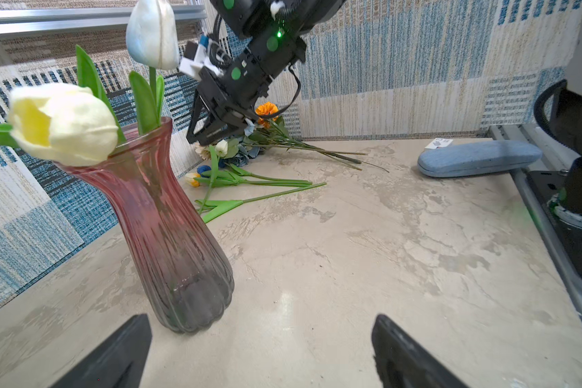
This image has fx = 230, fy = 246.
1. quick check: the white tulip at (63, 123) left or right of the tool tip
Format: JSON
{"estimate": "left"}
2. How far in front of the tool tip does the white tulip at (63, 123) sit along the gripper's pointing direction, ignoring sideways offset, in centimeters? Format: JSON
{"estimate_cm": 6}
